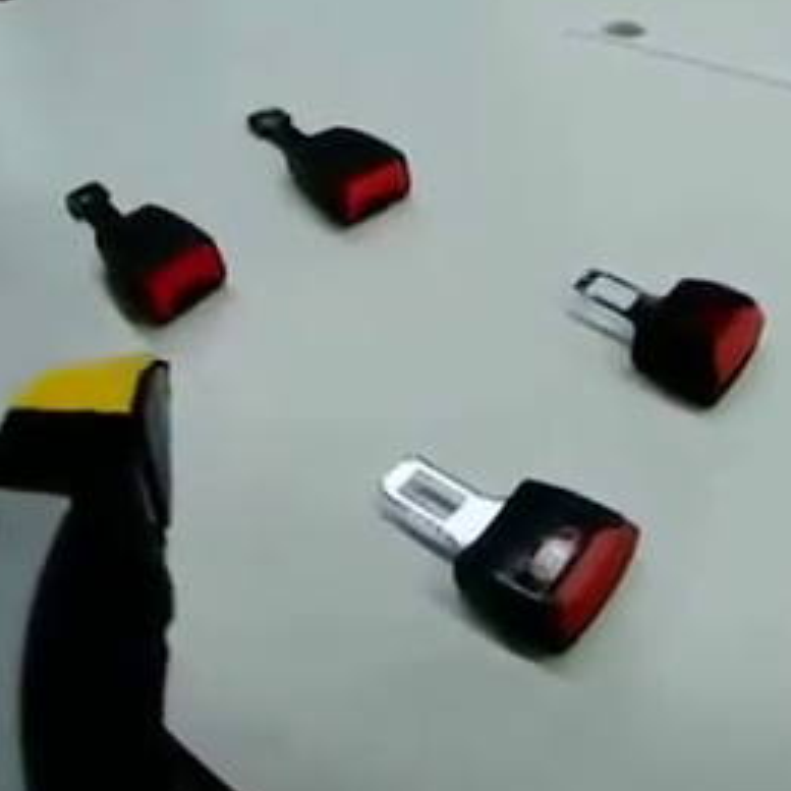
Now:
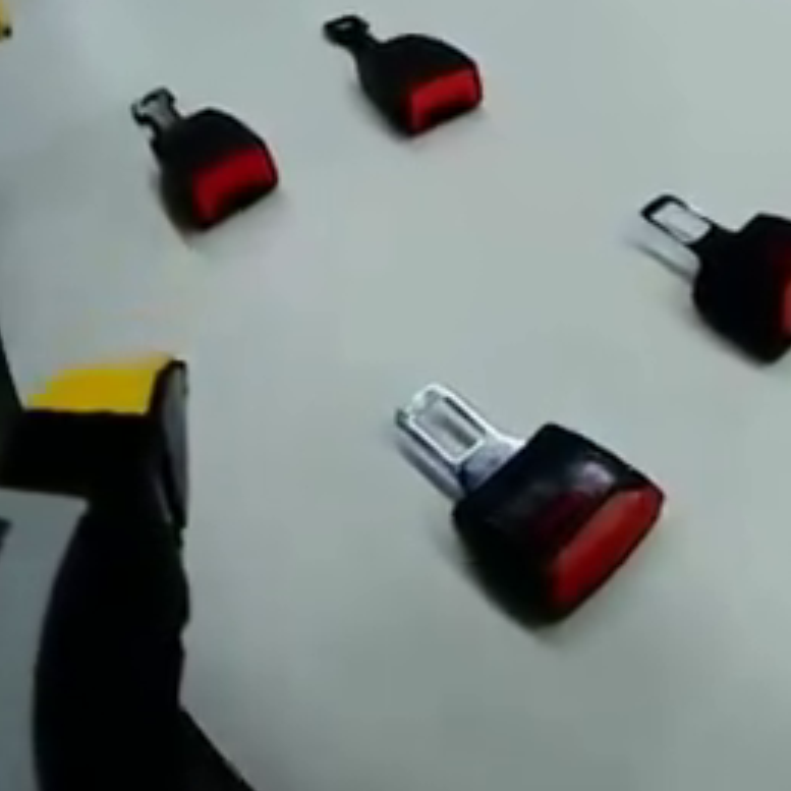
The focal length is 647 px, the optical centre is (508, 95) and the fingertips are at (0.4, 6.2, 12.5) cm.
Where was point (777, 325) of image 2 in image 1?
[711, 376]
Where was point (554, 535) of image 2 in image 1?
[550, 575]
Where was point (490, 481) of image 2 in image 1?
[480, 536]
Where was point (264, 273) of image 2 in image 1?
[225, 365]
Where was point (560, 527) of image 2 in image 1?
[555, 567]
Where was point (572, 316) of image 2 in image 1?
[524, 383]
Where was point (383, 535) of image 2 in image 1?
[382, 596]
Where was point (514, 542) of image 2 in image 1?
[514, 586]
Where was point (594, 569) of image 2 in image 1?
[590, 601]
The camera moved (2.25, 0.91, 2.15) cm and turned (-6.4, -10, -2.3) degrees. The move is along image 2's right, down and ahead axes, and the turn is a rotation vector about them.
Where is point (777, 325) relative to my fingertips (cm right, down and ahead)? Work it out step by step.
In image 1: (711, 376)
Lens distortion: too large to triangulate
Estimated depth: about 20.4 cm
Right of the camera: about 9.5 cm
Down from the camera: about 8.1 cm
From the fingertips = (right, down, depth) - fingertips = (9.5, 8.1, 20.4) - (0.4, 6.2, 12.5) = (9.1, 1.9, 7.9) cm
Between the fingers? no
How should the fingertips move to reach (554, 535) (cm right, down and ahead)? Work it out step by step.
In image 1: (550, 575)
Lens distortion: significant, but it mostly cancels in the depth
Corrected for the turn = (550, 575) rotated by (6.4, 10, 2.3) degrees = (641, 484)
Parallax in x = 641 - 554 = 87 px
Pixels from centre = 641 - 508 = 133 px
Depth = (focal length * move right - pixels from centre * move ahead) / parallax = (647 * 2.25 - 133 * 2.15) / 87 = (1455.75 - 285.95) / 87 = 1169.8 / 87 = 13.4 cm
Right of the camera: about 1.1 cm
Down from the camera: about 11.0 cm
From the fingertips = (right, down, depth) - fingertips = (1.1, 11.0, 13.4) - (0.4, 6.2, 12.5) = (0.7, 4.8, 0.9) cm
Between the fingers? no
